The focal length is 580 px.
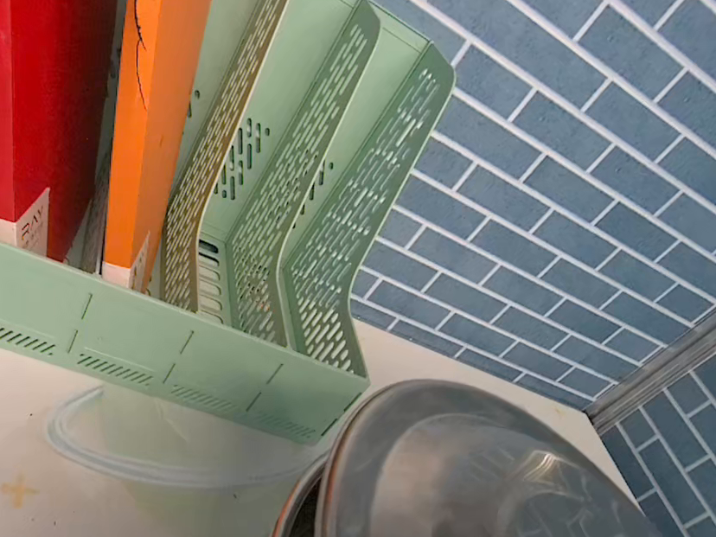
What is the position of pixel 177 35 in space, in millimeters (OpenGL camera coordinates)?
(-125, 144, -404)

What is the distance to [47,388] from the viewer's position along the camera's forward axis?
394 mm

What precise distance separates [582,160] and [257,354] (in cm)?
46.1

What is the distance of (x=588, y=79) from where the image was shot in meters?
0.691

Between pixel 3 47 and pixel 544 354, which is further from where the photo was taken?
pixel 544 354

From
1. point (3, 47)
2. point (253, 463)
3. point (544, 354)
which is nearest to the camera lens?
point (3, 47)

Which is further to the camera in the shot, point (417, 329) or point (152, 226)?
point (417, 329)

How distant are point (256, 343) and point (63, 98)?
0.722 ft

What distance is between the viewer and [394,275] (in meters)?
0.777

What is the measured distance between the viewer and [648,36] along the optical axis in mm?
679

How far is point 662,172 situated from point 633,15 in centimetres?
19.1

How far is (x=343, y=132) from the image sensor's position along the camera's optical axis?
65.0 centimetres

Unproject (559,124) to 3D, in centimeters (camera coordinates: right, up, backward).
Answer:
(20.1, 13.3, -71.1)

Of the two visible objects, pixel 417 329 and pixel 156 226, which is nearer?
pixel 156 226

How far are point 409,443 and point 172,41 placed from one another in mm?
285

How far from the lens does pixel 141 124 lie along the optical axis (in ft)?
1.132

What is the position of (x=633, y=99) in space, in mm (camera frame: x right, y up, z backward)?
(270, 153, -717)

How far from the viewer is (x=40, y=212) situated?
39.4 cm

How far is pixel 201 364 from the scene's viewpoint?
45.2 centimetres

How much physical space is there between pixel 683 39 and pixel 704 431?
49.4 centimetres

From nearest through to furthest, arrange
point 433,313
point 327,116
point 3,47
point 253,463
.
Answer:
point 3,47
point 253,463
point 327,116
point 433,313

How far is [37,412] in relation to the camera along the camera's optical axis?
1.234 ft

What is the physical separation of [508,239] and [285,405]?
39.8cm
